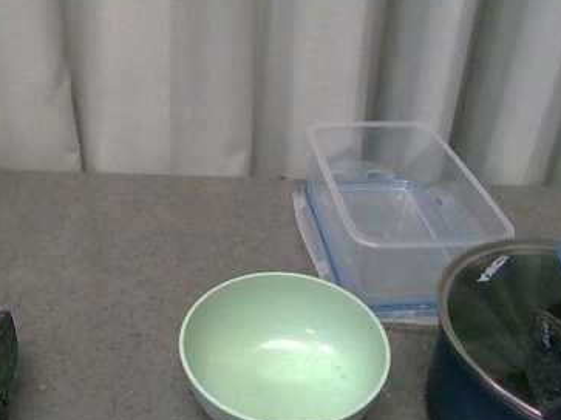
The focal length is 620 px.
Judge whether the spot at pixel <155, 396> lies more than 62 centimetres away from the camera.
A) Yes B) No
B
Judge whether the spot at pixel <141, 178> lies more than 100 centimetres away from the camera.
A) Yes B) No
B
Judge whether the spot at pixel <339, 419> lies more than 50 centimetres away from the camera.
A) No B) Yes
A
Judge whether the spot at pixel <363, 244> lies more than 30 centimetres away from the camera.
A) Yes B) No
A
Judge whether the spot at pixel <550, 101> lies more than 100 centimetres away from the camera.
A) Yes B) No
B
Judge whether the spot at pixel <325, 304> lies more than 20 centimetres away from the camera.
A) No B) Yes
B
